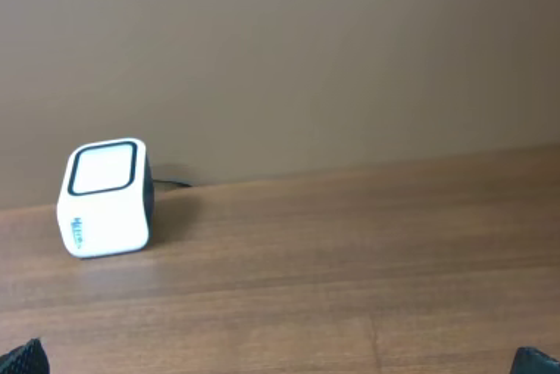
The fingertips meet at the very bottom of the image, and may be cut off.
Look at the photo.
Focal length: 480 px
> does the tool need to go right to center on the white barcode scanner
no
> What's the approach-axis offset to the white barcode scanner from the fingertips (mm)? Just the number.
379
